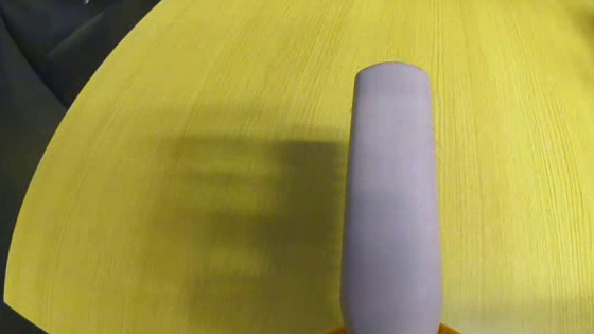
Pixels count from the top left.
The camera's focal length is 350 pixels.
Guess how far the yellow desktop at (563, 209) is from the lens. Report lengths in centimeters.
21.8
Compare the point at (392, 245) with the point at (330, 163): which one is closer to the camera?
point at (392, 245)
the depth at the point at (529, 119) in centimeters?
27.1
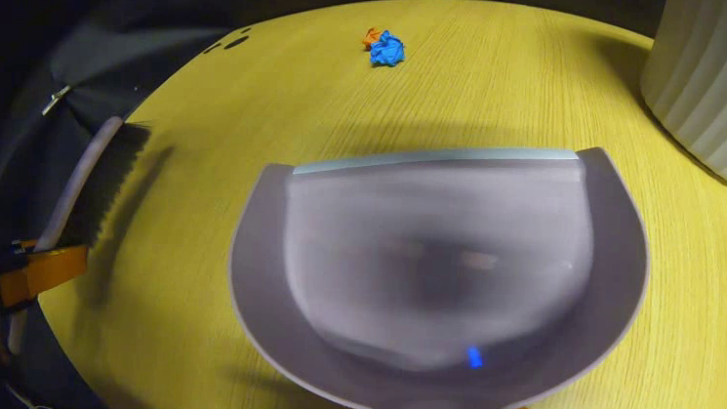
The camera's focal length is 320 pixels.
Guess how far the blue scrap at (386, 50) is from the lens. Report lengths in centimeters.
27.2
the depth at the lilac dustpan at (443, 262) in centimeters?
15.2
